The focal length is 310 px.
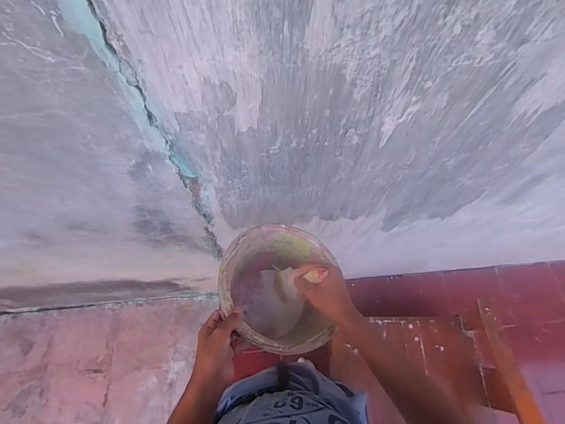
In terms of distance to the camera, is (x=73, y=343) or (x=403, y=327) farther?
(x=73, y=343)

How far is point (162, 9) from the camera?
36.0 centimetres

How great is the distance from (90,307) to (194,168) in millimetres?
1409

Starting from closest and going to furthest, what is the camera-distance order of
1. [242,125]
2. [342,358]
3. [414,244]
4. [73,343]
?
[242,125], [342,358], [414,244], [73,343]

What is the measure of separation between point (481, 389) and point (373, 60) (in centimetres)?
133.9

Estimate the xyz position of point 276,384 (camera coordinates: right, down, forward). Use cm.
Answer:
(-1.2, 32.5, 58.7)

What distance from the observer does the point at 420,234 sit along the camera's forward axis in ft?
3.715

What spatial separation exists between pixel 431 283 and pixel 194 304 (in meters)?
1.264

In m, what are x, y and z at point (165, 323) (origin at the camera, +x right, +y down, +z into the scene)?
(-0.612, 0.583, 1.627)

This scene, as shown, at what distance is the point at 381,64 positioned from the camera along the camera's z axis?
45.3 centimetres

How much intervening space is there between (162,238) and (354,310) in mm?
642

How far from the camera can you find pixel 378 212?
92.6 cm

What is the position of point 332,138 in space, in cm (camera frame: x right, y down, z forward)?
(9.7, -14.1, 59.8)

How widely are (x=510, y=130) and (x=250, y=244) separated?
573 millimetres

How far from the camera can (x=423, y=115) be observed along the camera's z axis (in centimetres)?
55.9

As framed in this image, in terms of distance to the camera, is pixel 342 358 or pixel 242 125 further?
pixel 342 358

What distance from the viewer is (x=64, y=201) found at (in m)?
0.707

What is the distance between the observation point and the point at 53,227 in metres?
0.831

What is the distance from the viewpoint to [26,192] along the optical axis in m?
0.654

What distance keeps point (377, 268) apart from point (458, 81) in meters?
1.112

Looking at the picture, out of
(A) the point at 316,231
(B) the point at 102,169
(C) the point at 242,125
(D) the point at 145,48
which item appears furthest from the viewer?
(A) the point at 316,231

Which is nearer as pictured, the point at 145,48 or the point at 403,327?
the point at 145,48

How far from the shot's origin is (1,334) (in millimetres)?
1589
